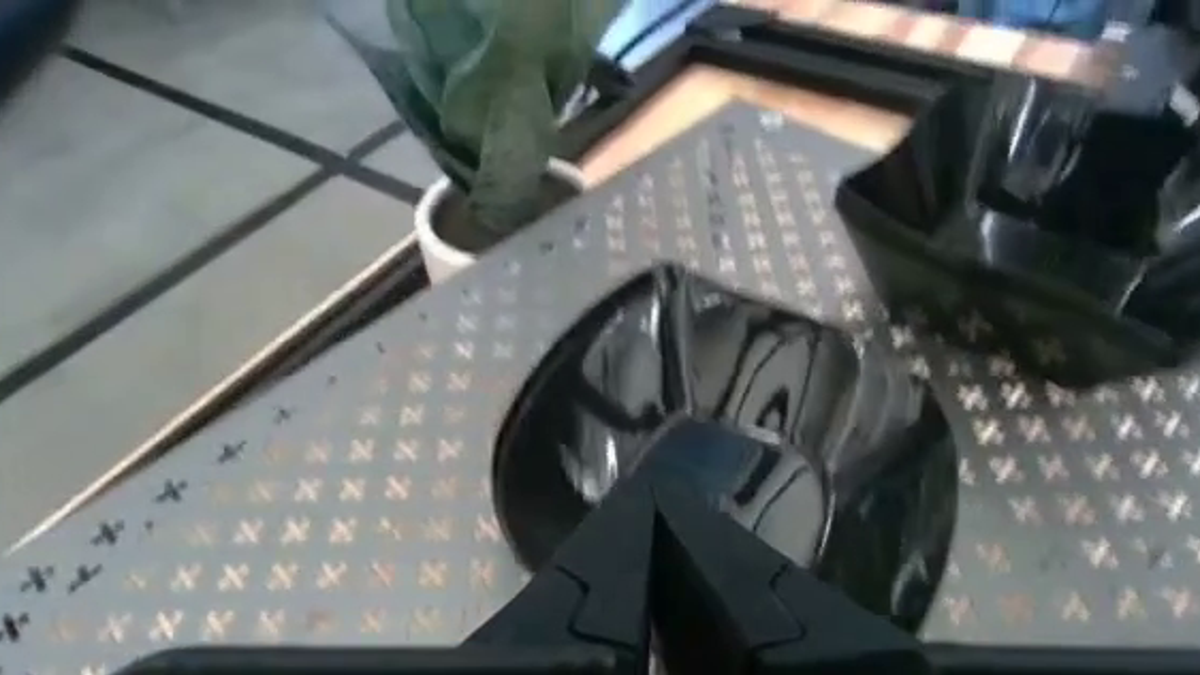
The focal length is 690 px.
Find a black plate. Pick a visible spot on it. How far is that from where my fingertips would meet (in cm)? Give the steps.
Where the fingertips would meet: at (651, 512), depth ≈ 11.0 cm
Black plate: at (684, 353), depth ≈ 17.0 cm
Forward = object depth - fingertip depth = 17.0 - 11.0 = 6.0 cm
Right of the fingertips ≈ 1.4 cm
Down from the fingertips ≈ -2.8 cm
Distance = √(forward² + right² + down²) = √(6.0² + 1.4² + (-2.8)²) = 6.8 cm
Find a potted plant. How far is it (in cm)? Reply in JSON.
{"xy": [481, 63], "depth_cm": 24.6}
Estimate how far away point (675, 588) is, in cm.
8.5
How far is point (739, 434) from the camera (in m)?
0.163
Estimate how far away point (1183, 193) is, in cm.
18.4
